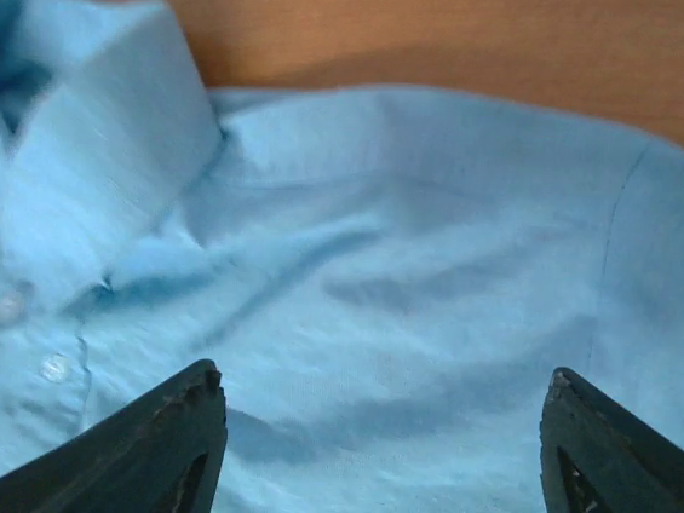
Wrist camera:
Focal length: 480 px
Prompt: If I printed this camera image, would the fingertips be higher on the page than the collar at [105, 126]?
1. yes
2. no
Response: 2. no

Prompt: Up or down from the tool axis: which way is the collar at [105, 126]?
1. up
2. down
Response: 1. up

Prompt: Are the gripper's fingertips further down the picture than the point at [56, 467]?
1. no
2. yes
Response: 1. no

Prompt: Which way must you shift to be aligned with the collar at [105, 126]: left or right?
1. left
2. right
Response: 1. left

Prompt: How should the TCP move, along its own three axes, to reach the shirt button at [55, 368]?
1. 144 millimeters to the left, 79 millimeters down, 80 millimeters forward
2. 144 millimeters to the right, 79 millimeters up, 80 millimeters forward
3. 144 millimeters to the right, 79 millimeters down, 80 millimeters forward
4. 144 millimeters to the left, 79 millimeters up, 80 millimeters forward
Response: 1. 144 millimeters to the left, 79 millimeters down, 80 millimeters forward

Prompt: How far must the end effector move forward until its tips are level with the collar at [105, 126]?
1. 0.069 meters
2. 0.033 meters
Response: 1. 0.069 meters

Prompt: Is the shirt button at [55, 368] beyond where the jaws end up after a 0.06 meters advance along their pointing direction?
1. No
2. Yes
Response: 2. Yes

